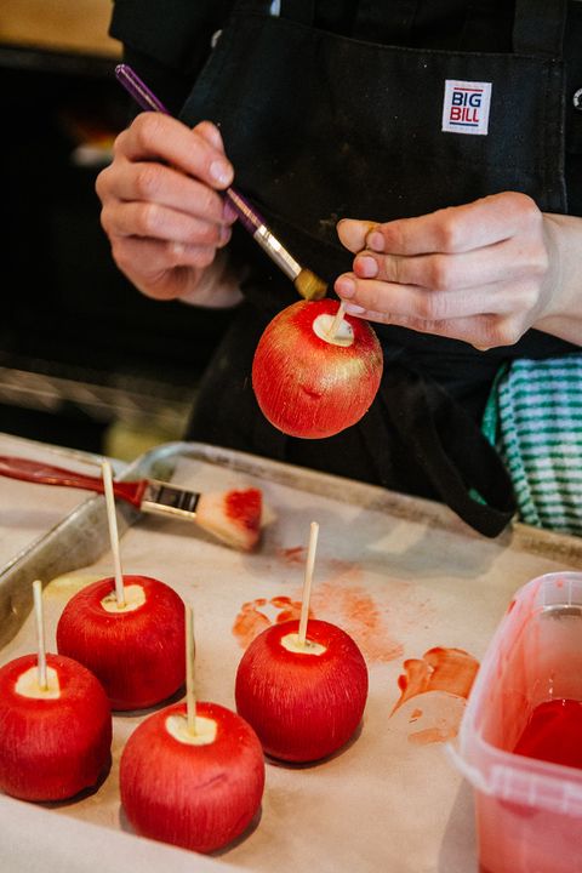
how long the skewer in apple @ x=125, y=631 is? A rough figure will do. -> 135mm
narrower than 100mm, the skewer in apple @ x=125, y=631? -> yes
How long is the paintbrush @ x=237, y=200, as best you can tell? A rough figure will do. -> 185mm
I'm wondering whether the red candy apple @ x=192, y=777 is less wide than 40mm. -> no
